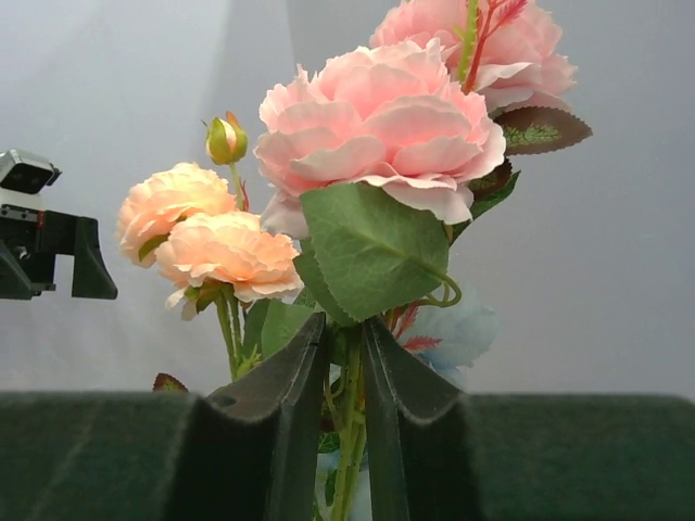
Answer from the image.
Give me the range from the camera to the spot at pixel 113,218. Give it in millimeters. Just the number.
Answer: 701
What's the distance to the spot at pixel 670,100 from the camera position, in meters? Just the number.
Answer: 0.325
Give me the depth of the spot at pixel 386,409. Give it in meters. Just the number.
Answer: 0.066
